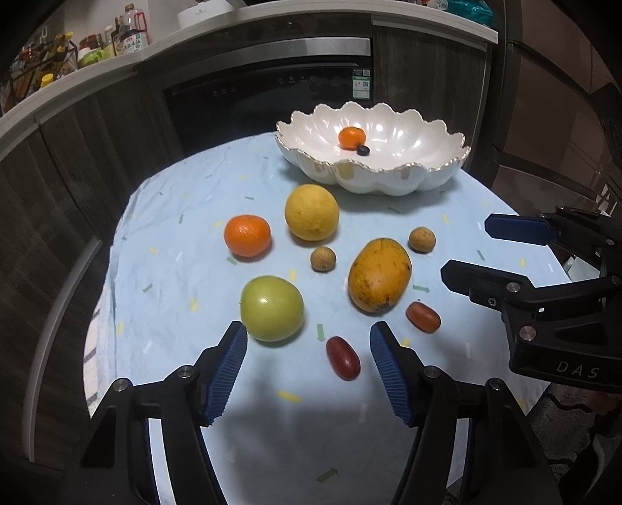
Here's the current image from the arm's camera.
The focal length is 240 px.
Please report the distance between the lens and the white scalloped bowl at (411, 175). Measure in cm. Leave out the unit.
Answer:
21.4
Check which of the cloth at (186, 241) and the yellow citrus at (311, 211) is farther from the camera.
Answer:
cloth
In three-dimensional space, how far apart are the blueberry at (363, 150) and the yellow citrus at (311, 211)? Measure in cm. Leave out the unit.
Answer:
20.4
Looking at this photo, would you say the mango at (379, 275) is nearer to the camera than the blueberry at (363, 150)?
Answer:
Yes.
